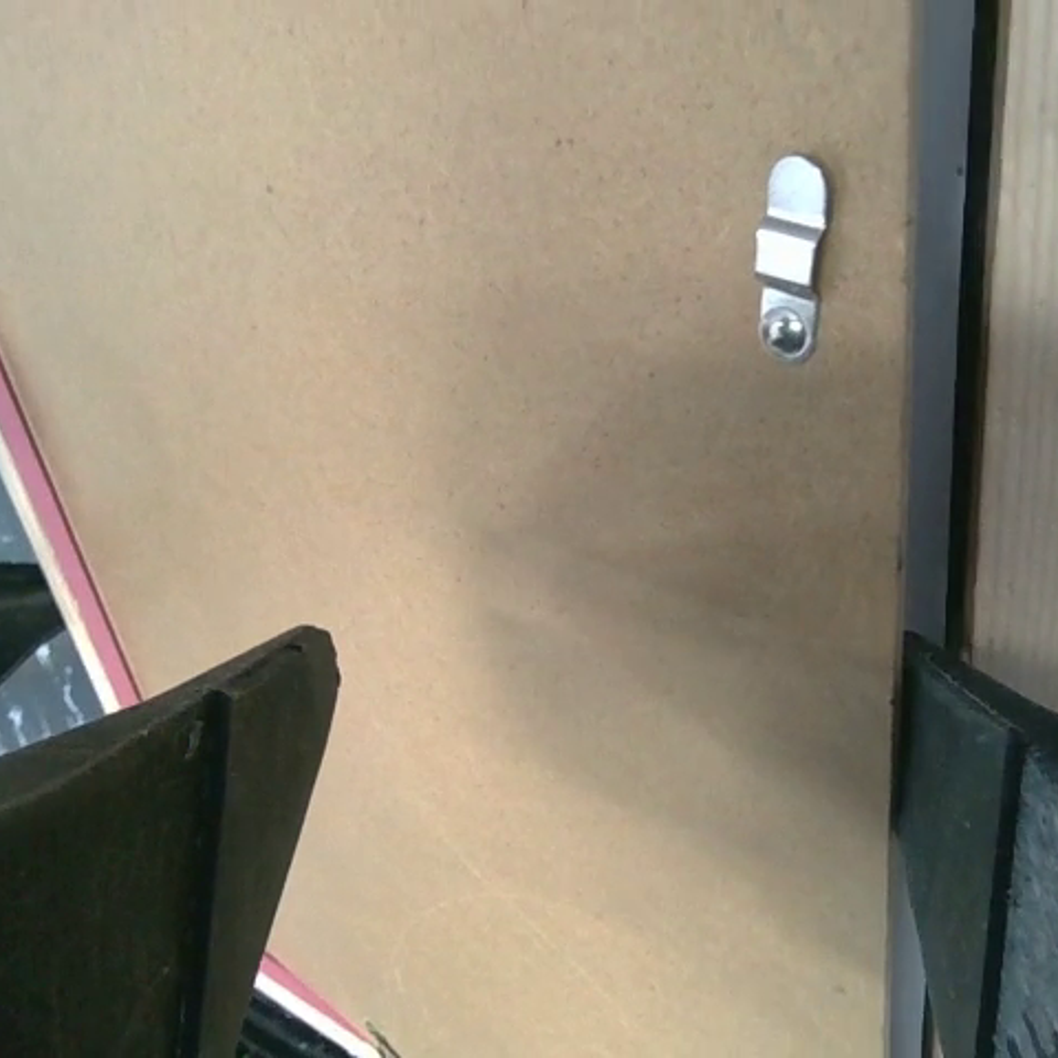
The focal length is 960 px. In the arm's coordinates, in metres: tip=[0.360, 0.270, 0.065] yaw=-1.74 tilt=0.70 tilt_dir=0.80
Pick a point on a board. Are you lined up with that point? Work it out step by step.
Board: pixel (439, 441)
Going straight down, the gripper lands at: (708, 562)
Offset right in the image ≈ -0.065 m
Offset up in the image ≈ 0.008 m
Image right, in the arm's axes = (cos(yaw), sin(yaw)) = (cos(-1.74), sin(-1.74)) = (-0.168, -0.986)
Image up, in the arm's axes = (-sin(yaw), cos(yaw)) = (0.986, -0.168)
Move = offset right × image right + offset up × image up = -0.065 × (-0.168, -0.986) + 0.008 × (0.986, -0.168) = (0.019, 0.063) m
Goal = tip + move = (0.360, 0.270) + (0.019, 0.063) = (0.379, 0.333) m
Length of the move = √(0.019² + 0.063²) = 0.066 m
Lined up (within 0.02 m)? 0.066 ≥ 0.02, so no
